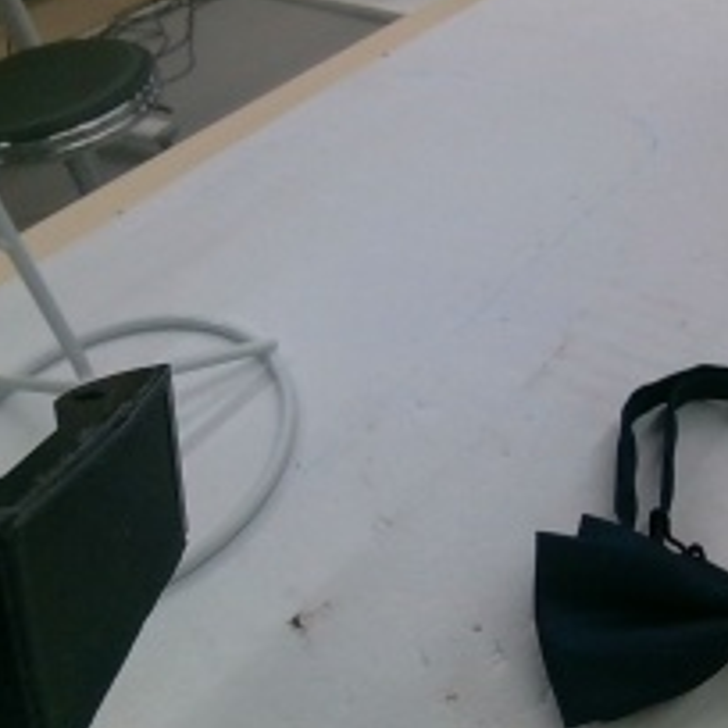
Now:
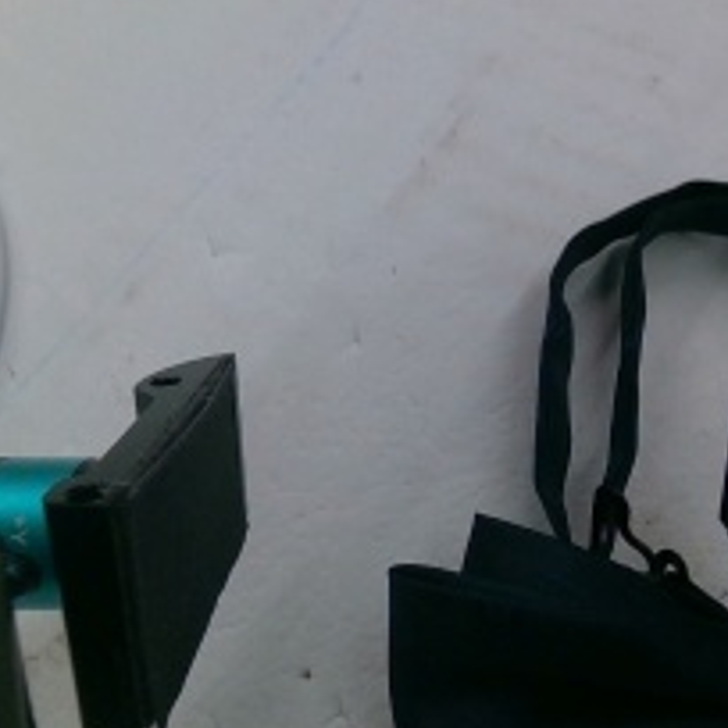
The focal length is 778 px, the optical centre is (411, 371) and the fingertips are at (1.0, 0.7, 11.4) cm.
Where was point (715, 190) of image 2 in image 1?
[715, 370]
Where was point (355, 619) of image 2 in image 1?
[507, 599]
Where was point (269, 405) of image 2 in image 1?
[451, 486]
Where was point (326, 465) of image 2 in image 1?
[488, 518]
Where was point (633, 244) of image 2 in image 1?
[671, 405]
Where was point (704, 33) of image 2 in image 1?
[713, 298]
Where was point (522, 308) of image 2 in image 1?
[606, 438]
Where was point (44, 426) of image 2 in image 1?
[319, 494]
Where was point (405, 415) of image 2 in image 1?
[536, 493]
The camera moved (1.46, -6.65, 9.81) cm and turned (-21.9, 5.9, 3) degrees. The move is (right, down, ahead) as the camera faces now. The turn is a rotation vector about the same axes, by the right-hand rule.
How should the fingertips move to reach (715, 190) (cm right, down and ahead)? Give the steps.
In image 1: (715, 370)
Lens distortion: small
Without the rotation = (715, 370) rotated by (21.9, -5.9, -3) degrees = (637, 47)
Parallax in y = 47 − 190 = -143 px
Pixels from centre = 47 − 371 = -324 px
Depth = (focal length × move down − pixels from centre × move ahead) / parallax = (778 × (-6.65) − (-324) × 9.81) / (-143) = (-5173.7 − (-3178.44)) / (-143) = -1995.26 / (-143) = 14.0 cm
Right of the camera = (x − centre x) × depth / focal length = (715 − 411) × 14.0 / 778 = 5.5 cm
Down from the camera = (y − centre y) × depth / focal length = (190 − 371) × 14.0 / 778 = -3.3 cm
Offset = (right, down, depth) − fingertips = (5.5, -3.3, 14.0) − (1.0, 0.7, 11.4) = (4.5, -4.0, 2.6) cm
Between the fingers? no
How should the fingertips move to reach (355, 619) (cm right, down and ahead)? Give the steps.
In image 1: (507, 599)
Lens distortion: small
Without the rotation = (507, 599) rotated by (21.9, -5.9, -3) degrees = (427, 292)
Parallax in y = 292 − 619 = -327 px
Pixels from centre = 292 − 371 = -79 px
Depth = (focal length × move down − pixels from centre × move ahead) / parallax = (778 × (-6.65) − (-79) × 9.81) / (-327) = (-5173.7 − (-774.99)) / (-327) = -4398.71 / (-327) = 13.5 cm
Right of the camera = (x − centre x) × depth / focal length = (355 − 411) × 13.5 / 778 = -1.0 cm
Down from the camera = (y − centre y) × depth / focal length = (619 − 371) × 13.5 / 778 = 4.3 cm
Offset = (right, down, depth) − fingertips = (-1.0, 4.3, 13.5) − (1.0, 0.7, 11.4) = (-2.0, 3.6, 2.1) cm
Between the fingers? no
